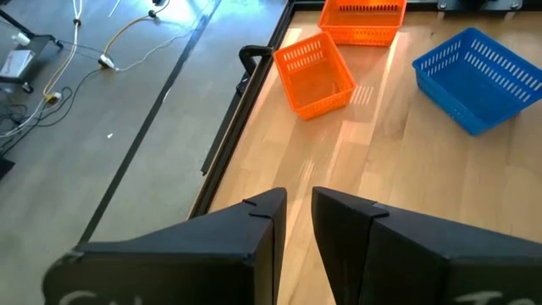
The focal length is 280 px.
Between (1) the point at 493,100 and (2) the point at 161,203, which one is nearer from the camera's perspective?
(1) the point at 493,100

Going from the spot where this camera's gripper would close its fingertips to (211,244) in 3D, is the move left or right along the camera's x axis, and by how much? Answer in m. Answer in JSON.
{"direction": "left", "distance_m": 0.020}

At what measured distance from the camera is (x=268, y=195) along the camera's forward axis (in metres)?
0.095

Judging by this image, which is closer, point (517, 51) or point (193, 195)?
point (517, 51)

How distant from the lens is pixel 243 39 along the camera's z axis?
1948mm

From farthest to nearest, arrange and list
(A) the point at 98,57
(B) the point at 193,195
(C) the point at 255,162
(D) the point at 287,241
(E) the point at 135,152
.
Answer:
(A) the point at 98,57
(E) the point at 135,152
(B) the point at 193,195
(C) the point at 255,162
(D) the point at 287,241

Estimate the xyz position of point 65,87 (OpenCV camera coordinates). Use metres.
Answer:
(-1.785, -0.588, 2.329)

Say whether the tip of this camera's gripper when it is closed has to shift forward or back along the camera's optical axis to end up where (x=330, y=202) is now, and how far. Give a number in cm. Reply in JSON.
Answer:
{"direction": "back", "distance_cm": 2.2}

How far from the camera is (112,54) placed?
2.357 meters

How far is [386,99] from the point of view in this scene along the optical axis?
49.9 cm

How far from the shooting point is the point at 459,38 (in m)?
0.443

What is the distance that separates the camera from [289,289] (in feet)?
1.308

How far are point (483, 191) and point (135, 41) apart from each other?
266.5 centimetres

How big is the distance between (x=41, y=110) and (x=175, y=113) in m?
1.400

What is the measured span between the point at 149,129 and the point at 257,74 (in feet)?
4.649

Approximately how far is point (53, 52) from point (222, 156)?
10.283 ft

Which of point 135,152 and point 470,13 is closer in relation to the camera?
point 470,13

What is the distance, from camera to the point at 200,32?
2136 mm

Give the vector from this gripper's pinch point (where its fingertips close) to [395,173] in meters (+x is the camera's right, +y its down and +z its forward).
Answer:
(0.184, 0.008, 0.323)

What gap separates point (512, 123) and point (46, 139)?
2672 millimetres

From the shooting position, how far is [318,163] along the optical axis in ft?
1.572

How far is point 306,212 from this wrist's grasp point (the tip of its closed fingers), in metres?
0.345

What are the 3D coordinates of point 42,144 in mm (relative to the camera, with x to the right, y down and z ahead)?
(-1745, -89, 2051)

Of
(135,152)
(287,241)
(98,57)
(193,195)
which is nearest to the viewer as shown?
(287,241)

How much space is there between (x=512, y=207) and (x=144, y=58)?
2418 mm

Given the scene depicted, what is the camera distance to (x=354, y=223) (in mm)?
72

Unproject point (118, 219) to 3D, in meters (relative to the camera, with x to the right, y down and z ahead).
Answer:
(-0.860, 0.355, 1.517)
